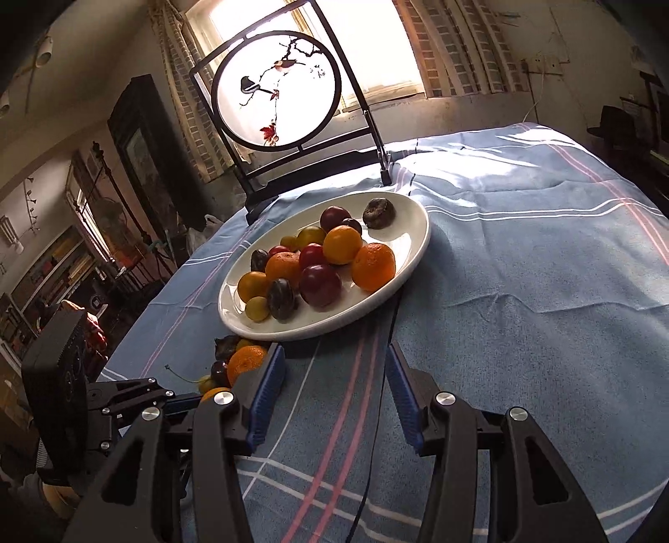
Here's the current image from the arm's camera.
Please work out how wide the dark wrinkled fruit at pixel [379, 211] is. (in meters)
Around 0.041 metres.
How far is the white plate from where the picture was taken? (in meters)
Around 0.270 metres.
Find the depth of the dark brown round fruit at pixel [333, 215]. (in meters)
Around 0.318 metres.
